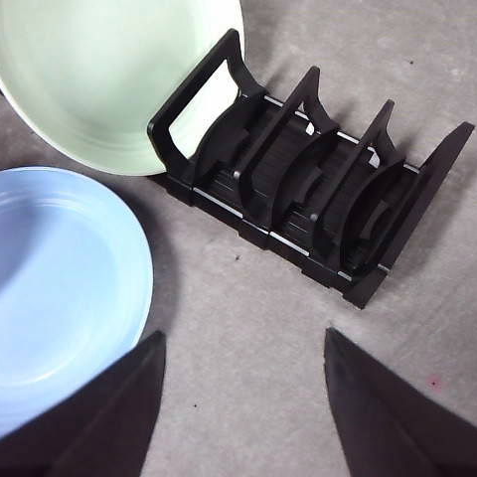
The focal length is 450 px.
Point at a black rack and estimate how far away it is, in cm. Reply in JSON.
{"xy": [304, 173], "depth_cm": 34.5}
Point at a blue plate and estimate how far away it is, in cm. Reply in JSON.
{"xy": [37, 268], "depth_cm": 33.8}
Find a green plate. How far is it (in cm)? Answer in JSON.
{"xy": [85, 69], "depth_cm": 31.2}
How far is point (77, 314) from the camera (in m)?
0.32
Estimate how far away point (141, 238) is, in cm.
32.0
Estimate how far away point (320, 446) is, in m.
0.29
